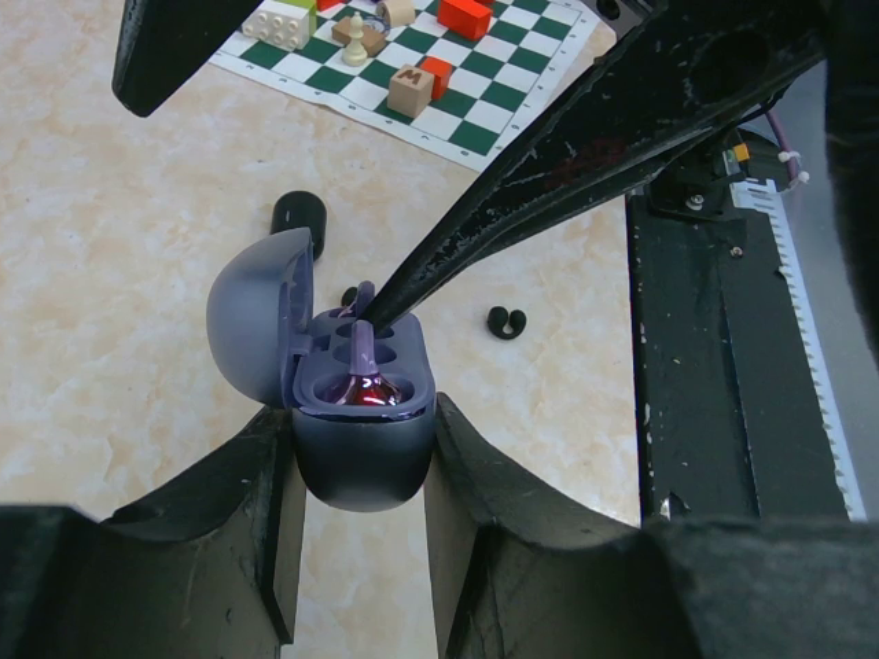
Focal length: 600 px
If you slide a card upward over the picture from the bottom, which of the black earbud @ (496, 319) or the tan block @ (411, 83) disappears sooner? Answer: the black earbud
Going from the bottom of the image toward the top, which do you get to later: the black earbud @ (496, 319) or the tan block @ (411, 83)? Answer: the tan block
